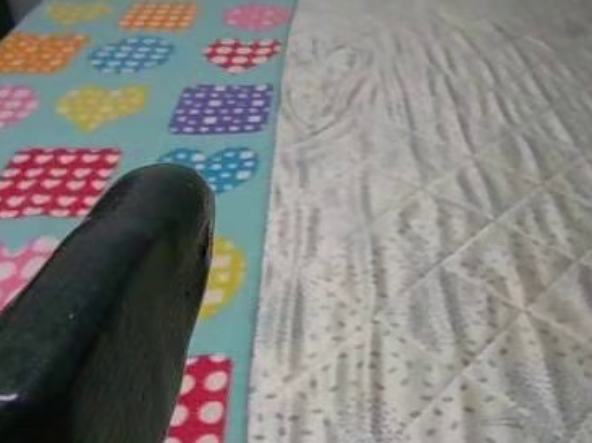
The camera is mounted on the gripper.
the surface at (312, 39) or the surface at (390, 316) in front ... the surface at (390, 316)
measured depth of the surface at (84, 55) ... 1021 millimeters
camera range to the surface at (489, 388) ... 509 millimeters
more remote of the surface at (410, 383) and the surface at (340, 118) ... the surface at (340, 118)
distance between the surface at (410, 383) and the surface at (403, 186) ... 265 millimeters
